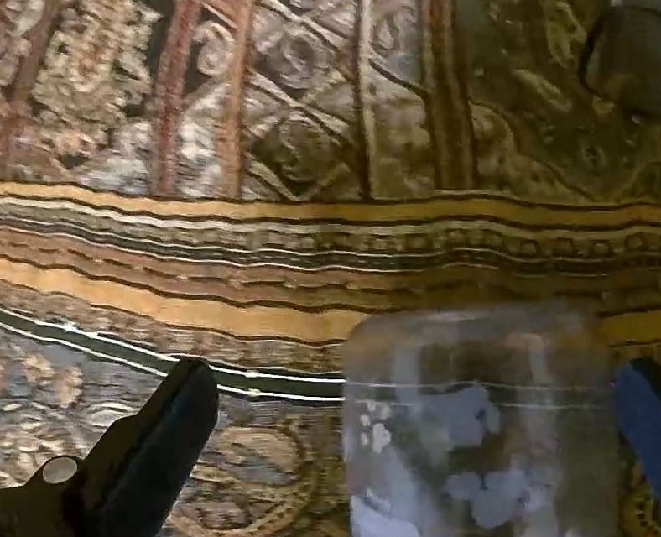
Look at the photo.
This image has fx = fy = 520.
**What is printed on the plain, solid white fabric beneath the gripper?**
The fabric is multicoloured and patterned, not plain white.

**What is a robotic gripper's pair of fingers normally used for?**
Grasping and holding objects.

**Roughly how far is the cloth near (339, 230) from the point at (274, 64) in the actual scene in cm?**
7.6 centimetres

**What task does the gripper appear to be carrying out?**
The gripper appears to be positioned to grasp or release the translucent object between its fingers.

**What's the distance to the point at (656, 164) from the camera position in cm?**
15.9 centimetres

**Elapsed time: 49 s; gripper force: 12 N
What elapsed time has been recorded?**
The recorded elapsed time is 49 seconds.

